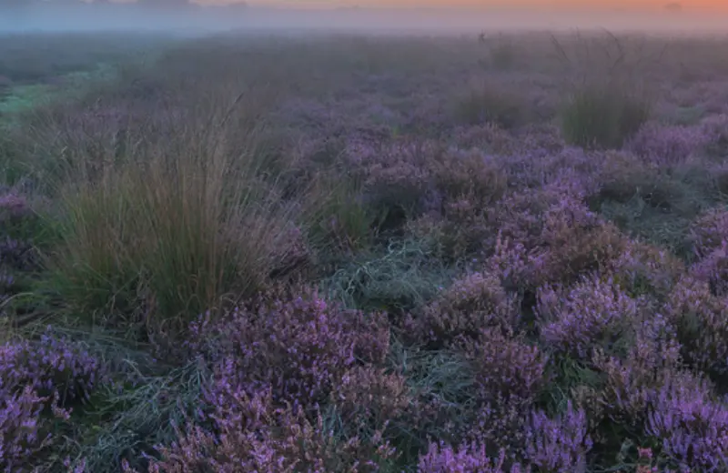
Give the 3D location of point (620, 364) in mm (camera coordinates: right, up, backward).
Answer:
(1206, -602, -2873)

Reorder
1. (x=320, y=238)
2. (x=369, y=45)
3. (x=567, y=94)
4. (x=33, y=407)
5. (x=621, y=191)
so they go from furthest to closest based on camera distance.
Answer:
1. (x=369, y=45)
2. (x=567, y=94)
3. (x=621, y=191)
4. (x=320, y=238)
5. (x=33, y=407)

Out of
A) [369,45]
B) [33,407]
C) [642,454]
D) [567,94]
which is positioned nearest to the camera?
[642,454]

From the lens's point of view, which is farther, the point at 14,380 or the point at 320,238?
the point at 320,238

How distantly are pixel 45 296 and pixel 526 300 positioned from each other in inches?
117

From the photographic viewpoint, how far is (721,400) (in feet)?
8.46

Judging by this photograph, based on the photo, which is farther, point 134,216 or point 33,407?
point 134,216

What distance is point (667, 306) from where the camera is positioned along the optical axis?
10.3 ft

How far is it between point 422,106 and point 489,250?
9.47 meters

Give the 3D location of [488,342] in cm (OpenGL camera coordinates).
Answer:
(60, -51, -293)

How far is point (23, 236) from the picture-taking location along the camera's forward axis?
15.7ft

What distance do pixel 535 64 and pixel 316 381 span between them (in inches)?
934

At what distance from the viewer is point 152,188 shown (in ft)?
10.8

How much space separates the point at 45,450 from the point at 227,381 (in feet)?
2.43

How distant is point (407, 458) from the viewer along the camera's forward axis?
8.04 ft

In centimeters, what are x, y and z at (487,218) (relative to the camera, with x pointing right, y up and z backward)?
(104, 15, -512)

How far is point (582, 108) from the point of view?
833cm

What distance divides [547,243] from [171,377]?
2783 mm

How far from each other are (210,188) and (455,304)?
1480 millimetres

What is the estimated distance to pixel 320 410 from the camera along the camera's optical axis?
8.48ft

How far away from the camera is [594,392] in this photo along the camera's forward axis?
254cm

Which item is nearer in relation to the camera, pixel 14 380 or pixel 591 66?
pixel 14 380

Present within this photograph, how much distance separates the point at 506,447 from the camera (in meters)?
2.20
